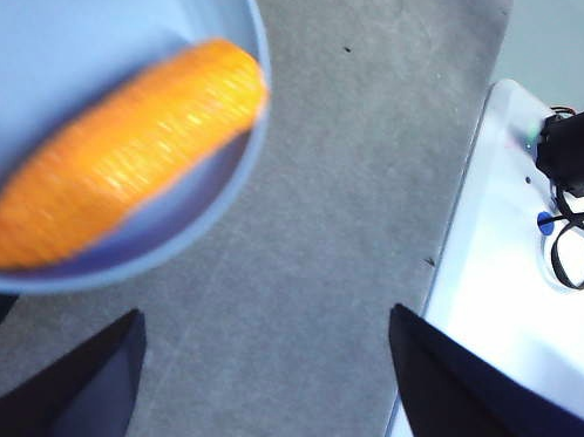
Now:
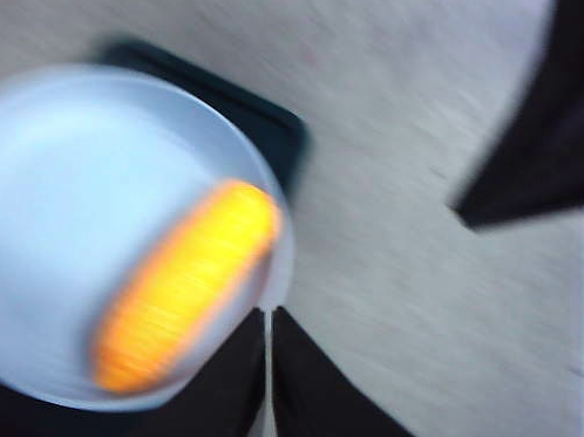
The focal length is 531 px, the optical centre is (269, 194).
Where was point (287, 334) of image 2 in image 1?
on the gripper
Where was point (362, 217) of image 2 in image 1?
hidden
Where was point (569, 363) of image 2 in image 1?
[426, 255]
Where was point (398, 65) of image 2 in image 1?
out of view
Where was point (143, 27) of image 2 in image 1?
out of view
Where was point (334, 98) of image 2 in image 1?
out of view
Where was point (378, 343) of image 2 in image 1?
[247, 208]
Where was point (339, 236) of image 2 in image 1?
hidden
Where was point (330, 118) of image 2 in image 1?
out of view
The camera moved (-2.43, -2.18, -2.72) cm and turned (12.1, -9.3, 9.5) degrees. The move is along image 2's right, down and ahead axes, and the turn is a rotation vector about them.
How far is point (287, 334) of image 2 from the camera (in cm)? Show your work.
Match in image 1: it moves with the camera, so can't triangulate
Depth ≈ 10.4 cm
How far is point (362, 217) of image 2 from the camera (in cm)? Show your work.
Match in image 1: hidden, so can't triangulate
Depth ≈ 38.5 cm
